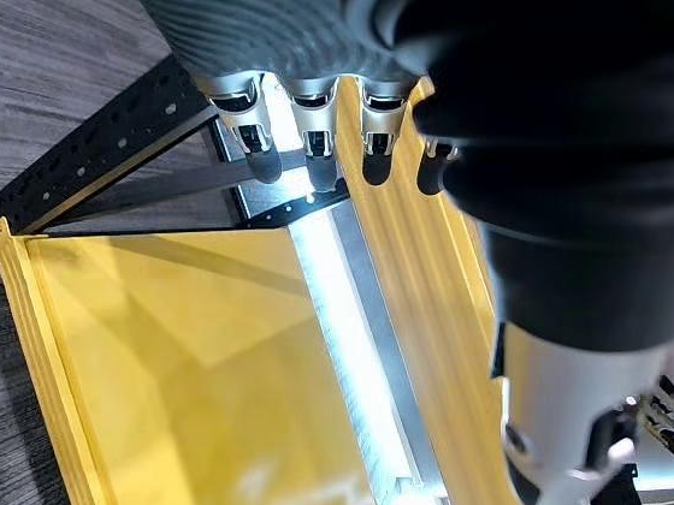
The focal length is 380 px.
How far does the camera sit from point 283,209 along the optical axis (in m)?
0.767

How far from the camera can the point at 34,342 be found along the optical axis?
1.124 feet

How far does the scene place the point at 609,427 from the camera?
65mm

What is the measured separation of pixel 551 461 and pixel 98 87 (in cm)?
87.9

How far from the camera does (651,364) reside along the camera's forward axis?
58 mm

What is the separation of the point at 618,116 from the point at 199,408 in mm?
493

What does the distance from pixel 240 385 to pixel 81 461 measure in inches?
8.17

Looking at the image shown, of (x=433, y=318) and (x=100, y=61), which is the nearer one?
(x=433, y=318)

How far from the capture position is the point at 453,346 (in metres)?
0.195

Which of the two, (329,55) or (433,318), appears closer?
(329,55)

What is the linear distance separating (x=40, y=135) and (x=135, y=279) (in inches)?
14.10

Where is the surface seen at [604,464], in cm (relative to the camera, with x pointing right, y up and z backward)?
(5.2, -4.1, -6.9)

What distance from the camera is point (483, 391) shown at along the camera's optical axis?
0.191 meters

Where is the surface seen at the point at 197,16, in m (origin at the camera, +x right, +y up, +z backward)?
(-0.026, 0.043, -0.073)

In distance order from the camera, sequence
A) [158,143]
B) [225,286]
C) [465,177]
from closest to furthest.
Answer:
[465,177]
[158,143]
[225,286]

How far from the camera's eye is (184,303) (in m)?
0.477

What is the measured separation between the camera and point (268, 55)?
0.083 meters

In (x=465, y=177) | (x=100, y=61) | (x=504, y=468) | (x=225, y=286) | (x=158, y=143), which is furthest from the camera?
(x=100, y=61)

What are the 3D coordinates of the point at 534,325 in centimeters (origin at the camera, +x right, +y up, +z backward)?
(3.3, -1.2, -6.2)

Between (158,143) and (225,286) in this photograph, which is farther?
(225,286)

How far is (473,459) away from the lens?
0.642 feet

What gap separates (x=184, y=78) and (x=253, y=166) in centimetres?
13.3
